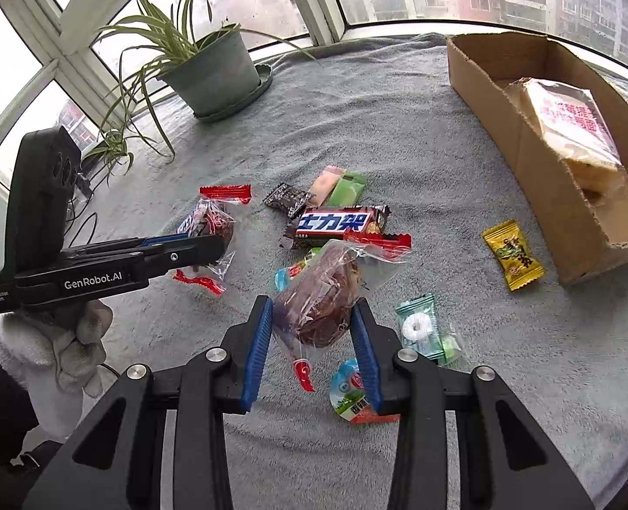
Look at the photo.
Depth reading at the point at (x=370, y=39)? -> About 32 centimeters.
Determine whether the point at (x=261, y=212) or the point at (x=484, y=304) is closer to the camera. -> The point at (x=484, y=304).
Taking 40 centimeters as the threshold, is the point at (x=184, y=327) beyond it from the camera? -> No.
